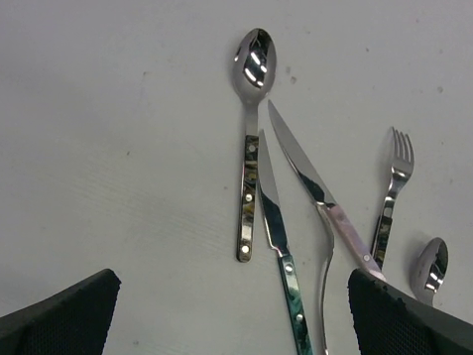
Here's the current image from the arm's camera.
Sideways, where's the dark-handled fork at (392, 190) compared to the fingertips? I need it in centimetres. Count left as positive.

-15.4

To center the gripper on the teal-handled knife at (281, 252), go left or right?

right

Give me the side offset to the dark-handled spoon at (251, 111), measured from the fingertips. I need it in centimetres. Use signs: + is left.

-1.2

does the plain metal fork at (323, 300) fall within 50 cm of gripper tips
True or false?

True.

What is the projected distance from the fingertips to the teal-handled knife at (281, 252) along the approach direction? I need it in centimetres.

14.4

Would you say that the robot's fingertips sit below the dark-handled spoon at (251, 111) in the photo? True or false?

True.

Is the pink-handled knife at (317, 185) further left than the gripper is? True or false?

False.

